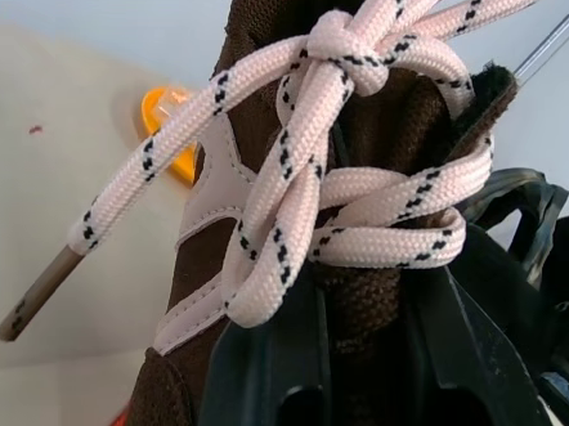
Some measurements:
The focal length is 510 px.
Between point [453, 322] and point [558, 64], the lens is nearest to point [453, 322].
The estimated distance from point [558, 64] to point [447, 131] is one thousand fifty-four millimetres.
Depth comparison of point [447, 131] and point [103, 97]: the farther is point [103, 97].
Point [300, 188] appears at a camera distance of sixty-three millimetres.
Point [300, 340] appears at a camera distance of sixty-one millimetres.
